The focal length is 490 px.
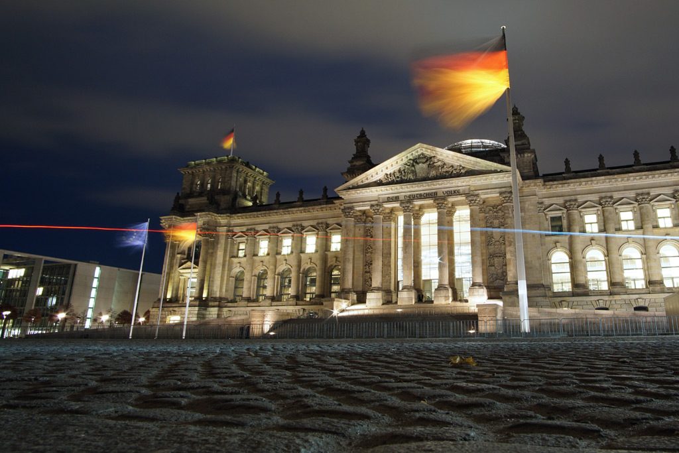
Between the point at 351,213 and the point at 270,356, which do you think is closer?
the point at 270,356

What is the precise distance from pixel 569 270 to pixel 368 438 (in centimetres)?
4173

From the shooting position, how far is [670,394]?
4000mm

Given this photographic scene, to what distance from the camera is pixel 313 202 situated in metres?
52.1

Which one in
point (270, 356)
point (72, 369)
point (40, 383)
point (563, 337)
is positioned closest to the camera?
point (40, 383)

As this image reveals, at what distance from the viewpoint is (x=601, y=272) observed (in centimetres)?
3906

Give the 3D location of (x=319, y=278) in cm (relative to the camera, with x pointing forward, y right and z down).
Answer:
(4909, -196, 526)

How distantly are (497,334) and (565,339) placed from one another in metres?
5.32

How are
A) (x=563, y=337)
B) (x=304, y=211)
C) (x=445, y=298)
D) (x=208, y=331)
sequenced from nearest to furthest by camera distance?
(x=563, y=337) < (x=208, y=331) < (x=445, y=298) < (x=304, y=211)

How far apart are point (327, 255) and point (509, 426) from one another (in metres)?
46.8

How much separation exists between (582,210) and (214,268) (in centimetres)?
3620

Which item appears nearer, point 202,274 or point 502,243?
point 502,243

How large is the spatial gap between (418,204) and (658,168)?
62.2 feet

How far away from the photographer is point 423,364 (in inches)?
313

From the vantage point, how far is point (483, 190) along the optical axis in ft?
132

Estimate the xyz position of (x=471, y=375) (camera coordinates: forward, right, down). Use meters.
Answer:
(5.90, 1.60, 1.80)

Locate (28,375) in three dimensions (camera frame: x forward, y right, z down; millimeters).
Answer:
(5902, -3750, 1793)

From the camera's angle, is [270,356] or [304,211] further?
[304,211]

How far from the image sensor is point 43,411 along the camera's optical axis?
3160 mm

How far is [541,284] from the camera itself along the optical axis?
38094 millimetres

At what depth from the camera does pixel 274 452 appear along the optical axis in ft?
6.76

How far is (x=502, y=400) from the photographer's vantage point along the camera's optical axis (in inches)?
151

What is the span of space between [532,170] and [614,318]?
21127 millimetres
